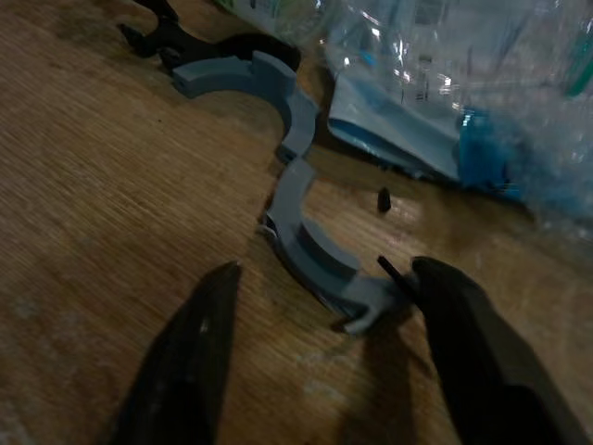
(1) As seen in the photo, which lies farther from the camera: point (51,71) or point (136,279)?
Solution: point (51,71)
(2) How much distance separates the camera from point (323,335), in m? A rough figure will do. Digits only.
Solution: 0.11
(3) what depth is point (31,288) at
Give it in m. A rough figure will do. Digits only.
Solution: 0.11
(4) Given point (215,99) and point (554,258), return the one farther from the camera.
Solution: point (215,99)
